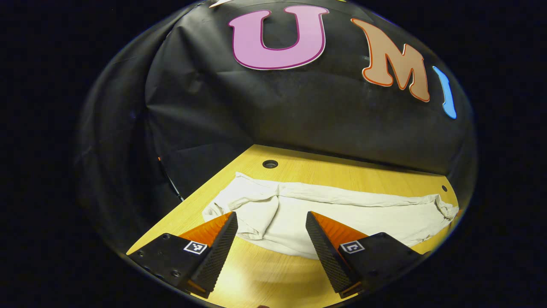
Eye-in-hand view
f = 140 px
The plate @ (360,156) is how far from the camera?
can't see any plate
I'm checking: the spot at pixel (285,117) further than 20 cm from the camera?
yes
